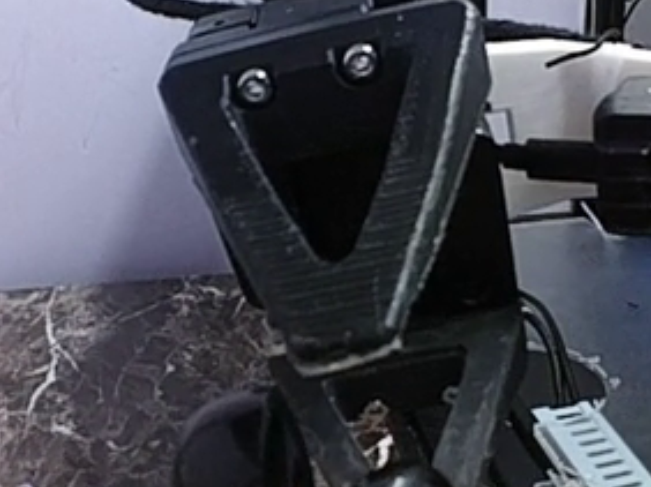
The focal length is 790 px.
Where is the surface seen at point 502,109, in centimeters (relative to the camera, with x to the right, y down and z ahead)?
(4.3, -3.3, 18.9)

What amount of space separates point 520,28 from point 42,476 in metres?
0.359

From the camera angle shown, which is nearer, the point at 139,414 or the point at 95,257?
the point at 139,414

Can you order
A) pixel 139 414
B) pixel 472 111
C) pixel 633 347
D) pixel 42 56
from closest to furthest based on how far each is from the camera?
pixel 472 111 → pixel 139 414 → pixel 633 347 → pixel 42 56

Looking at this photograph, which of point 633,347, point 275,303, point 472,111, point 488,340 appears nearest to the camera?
point 275,303

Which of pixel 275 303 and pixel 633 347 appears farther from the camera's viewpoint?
pixel 633 347

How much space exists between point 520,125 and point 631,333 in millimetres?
414

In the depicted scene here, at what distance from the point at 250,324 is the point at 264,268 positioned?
18.72 inches

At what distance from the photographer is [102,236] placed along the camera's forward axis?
734 millimetres

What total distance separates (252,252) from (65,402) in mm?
411

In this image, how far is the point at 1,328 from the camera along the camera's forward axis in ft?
1.933

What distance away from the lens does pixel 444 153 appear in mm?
131

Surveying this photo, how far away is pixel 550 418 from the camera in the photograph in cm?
45.6

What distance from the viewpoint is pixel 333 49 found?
15.2cm

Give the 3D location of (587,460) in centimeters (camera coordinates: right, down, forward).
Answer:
(14.6, 12.2, 41.7)

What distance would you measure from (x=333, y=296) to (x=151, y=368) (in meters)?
0.440

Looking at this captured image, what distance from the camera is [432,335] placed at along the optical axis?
0.628 feet

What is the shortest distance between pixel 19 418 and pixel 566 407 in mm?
344

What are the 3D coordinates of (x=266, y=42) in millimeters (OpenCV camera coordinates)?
(-12, -40, 154)

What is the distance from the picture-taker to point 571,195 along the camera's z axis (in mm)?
791

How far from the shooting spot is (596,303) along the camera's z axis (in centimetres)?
60.2

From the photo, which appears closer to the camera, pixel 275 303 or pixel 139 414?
pixel 275 303

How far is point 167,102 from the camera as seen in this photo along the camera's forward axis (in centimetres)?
15.4
